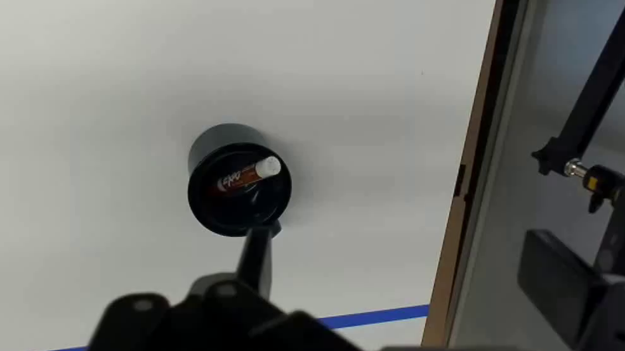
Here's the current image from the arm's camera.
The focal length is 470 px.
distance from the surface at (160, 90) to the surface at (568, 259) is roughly 45 centimetres
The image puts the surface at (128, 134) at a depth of 50 centimetres.
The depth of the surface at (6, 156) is 47 centimetres.
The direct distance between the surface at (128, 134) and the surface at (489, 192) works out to 139 centimetres.
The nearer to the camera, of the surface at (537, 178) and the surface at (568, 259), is the surface at (568, 259).
